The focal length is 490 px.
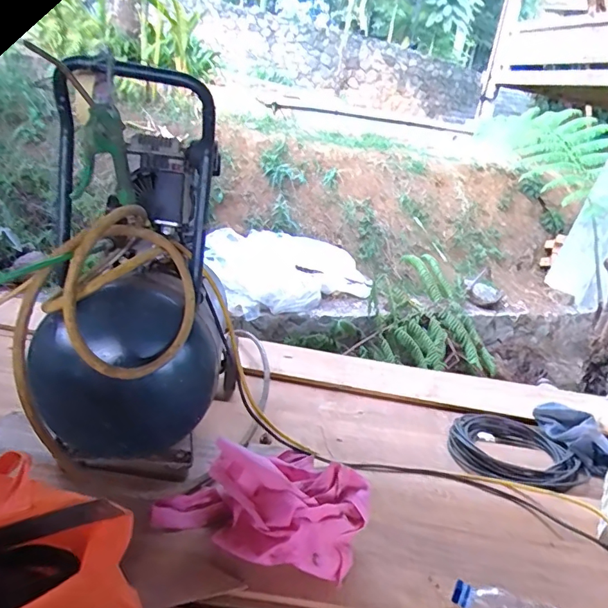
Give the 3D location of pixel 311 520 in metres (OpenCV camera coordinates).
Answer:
(0.010, 0.305, 0.686)

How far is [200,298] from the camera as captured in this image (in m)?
0.82

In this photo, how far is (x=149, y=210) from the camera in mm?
849

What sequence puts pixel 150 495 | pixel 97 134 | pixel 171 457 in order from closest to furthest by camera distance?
pixel 97 134 < pixel 150 495 < pixel 171 457

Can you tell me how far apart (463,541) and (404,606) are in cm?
19.1

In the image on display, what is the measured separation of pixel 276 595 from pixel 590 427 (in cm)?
90.3

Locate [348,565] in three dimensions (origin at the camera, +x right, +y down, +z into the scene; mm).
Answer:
(67, 391, 728)

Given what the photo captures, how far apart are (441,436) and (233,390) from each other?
1.839 ft

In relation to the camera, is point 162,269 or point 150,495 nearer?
point 150,495

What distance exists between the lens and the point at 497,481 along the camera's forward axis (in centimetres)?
106.7

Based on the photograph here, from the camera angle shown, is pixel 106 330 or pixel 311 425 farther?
pixel 311 425

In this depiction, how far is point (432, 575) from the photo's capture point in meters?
0.75

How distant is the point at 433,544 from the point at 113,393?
59.5 centimetres

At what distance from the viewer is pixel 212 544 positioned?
2.404 feet

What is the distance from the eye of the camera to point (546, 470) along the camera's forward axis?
113.4 centimetres

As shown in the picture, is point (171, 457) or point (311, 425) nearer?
point (171, 457)

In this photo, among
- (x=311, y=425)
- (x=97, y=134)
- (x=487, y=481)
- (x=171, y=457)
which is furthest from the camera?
(x=311, y=425)

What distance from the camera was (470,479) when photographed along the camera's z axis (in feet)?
3.52

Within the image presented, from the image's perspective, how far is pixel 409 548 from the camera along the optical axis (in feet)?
2.64

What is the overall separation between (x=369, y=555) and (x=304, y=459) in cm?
25.7

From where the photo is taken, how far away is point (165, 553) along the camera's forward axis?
0.73 meters

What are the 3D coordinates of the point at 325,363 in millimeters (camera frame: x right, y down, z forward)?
(69, 189, 1548)

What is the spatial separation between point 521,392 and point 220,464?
3.563 feet
